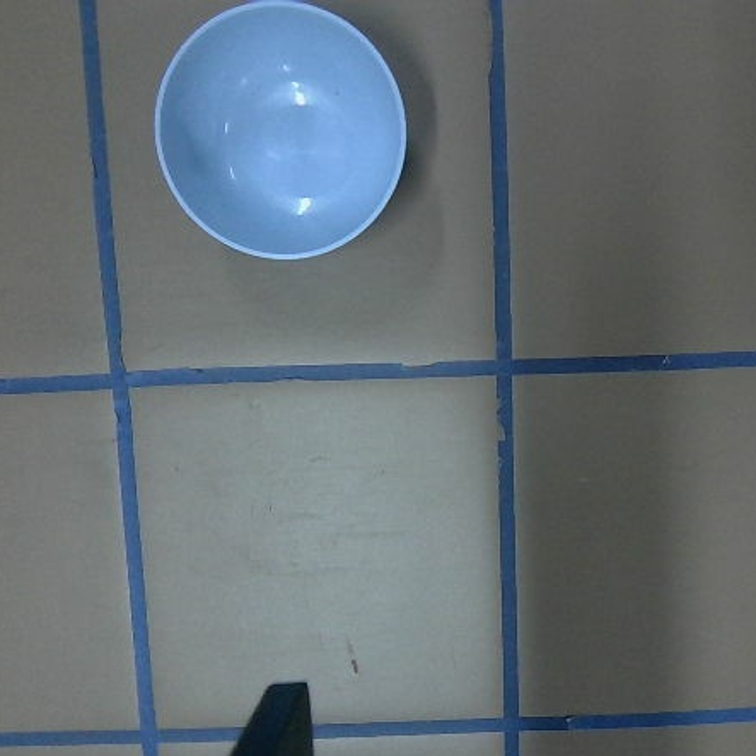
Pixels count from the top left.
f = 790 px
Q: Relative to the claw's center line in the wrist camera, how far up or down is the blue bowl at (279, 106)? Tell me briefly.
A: 202 mm up.
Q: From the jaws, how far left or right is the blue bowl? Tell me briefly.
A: Roughly 137 mm to the left for the blue bowl.
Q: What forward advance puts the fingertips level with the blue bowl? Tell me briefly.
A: 331 mm or so.
